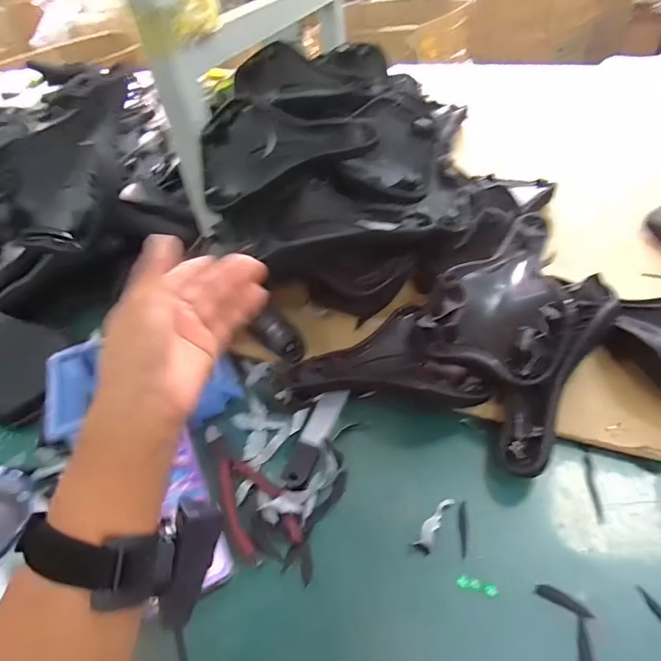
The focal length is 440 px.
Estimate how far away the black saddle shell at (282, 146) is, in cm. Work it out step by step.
Edges: (205, 198), (374, 128)
True size ~ 21.7 cm
Apparent size = sqrt((374 - 205)**2 + (198 - 128)**2) = 183 px
Depth = focal length * true size / apparent size = 440 * 21.7 / 183 = 52.2 cm
